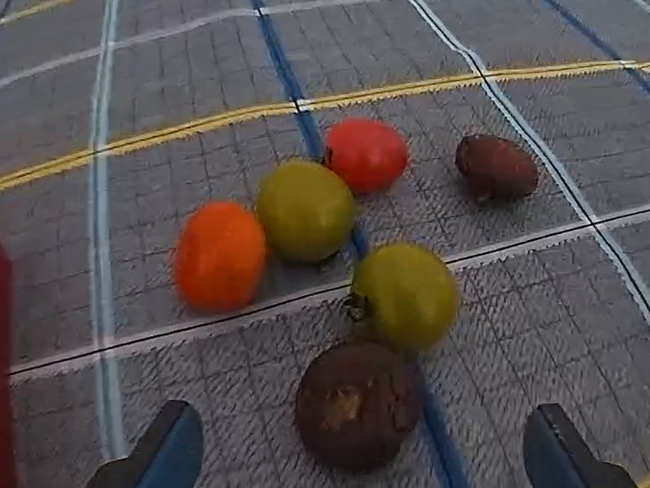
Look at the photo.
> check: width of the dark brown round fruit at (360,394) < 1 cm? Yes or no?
no
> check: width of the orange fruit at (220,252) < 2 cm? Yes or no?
no
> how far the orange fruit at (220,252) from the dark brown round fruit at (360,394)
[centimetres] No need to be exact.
around 6 cm
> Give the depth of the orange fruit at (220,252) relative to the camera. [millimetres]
around 169 mm
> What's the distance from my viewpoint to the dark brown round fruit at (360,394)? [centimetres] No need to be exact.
around 15 cm
